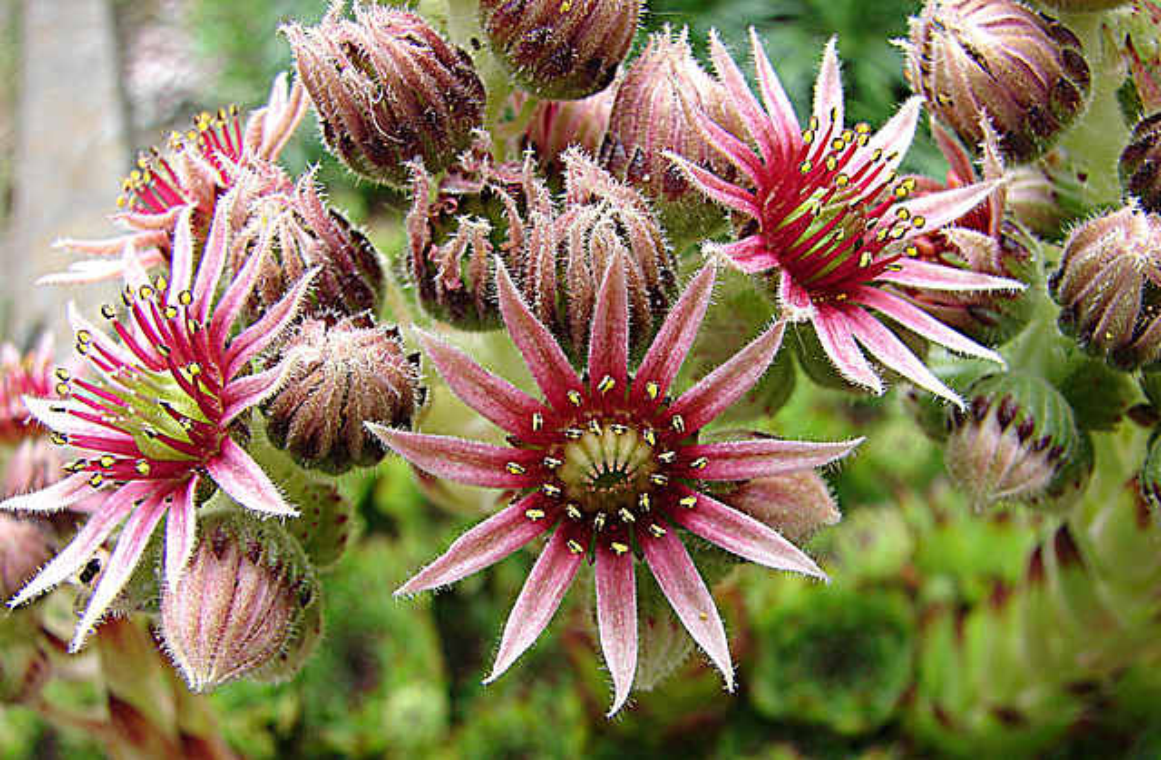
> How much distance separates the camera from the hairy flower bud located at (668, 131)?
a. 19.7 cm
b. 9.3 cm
b.
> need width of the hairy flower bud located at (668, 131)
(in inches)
0.3 in
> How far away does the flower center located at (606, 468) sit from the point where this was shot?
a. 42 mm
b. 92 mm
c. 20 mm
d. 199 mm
b.
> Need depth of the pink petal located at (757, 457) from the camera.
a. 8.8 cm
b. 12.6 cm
a.
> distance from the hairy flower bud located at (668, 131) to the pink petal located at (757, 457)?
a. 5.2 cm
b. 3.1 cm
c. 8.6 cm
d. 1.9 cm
d.
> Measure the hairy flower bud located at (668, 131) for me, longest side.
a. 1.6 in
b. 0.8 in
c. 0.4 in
c.
